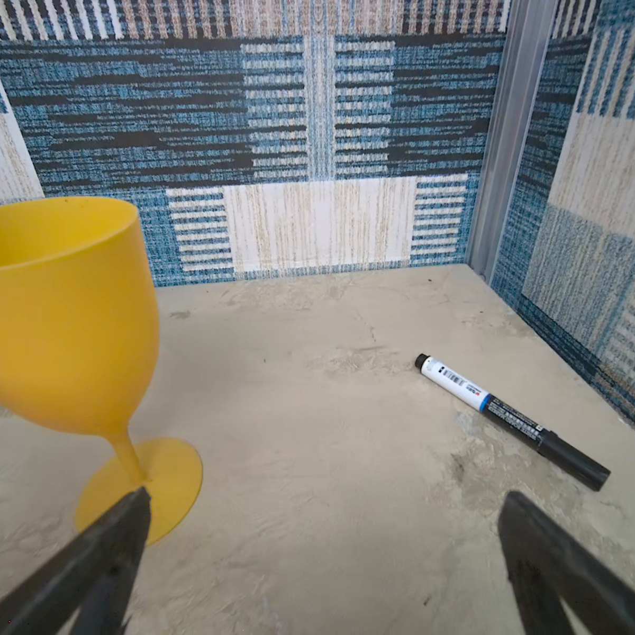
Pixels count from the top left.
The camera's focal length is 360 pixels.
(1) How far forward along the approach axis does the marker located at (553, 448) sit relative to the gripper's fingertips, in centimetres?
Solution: About 11.6 cm.
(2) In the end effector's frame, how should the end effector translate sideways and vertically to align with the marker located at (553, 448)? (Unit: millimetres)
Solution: Move the gripper 153 mm to the right and 94 mm down.
